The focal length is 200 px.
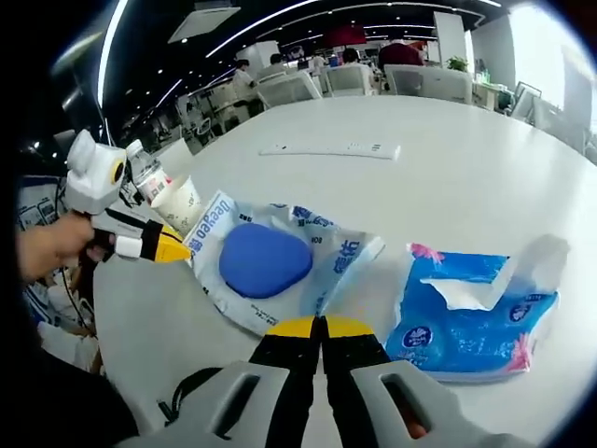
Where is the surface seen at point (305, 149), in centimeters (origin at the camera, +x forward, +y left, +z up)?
(39.0, 2.0, 16.4)

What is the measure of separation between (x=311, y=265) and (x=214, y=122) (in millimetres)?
4914

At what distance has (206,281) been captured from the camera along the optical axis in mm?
189

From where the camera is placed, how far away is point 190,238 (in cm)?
20.9

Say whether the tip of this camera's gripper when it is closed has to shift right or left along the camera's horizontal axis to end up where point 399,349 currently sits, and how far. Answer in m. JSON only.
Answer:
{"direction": "right", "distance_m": 0.042}

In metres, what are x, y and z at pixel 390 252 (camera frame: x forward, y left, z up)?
(0.182, -0.073, -0.024)

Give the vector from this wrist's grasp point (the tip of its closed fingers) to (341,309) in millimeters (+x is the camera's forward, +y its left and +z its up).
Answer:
(26, -11, -12)

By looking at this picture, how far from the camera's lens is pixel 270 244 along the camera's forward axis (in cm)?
20.0

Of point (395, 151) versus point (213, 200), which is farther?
point (395, 151)

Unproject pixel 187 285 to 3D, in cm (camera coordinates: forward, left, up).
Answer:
(20.9, 16.5, -7.4)

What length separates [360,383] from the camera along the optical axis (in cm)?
5.1

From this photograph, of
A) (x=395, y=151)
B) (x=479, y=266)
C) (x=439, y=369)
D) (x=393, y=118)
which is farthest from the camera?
(x=393, y=118)

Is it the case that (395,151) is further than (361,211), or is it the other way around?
(395,151)

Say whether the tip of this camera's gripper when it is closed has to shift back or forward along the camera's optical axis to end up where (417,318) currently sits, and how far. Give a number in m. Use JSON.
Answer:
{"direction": "back", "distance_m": 0.023}

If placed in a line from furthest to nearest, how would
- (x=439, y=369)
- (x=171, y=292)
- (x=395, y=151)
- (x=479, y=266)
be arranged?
1. (x=395, y=151)
2. (x=171, y=292)
3. (x=479, y=266)
4. (x=439, y=369)

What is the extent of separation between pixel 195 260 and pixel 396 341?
0.734ft

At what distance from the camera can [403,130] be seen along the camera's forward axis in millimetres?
378

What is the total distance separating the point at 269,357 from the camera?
0.07 m

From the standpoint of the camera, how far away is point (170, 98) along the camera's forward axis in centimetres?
328.1

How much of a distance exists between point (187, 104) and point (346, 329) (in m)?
5.92

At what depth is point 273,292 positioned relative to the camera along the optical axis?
0.548 ft

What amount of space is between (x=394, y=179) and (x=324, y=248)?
0.16 m

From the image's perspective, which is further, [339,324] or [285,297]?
[285,297]

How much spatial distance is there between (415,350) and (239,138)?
751 mm

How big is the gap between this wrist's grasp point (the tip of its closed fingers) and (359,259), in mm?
45

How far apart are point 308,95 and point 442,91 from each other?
72.4 cm

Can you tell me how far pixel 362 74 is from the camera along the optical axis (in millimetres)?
1787
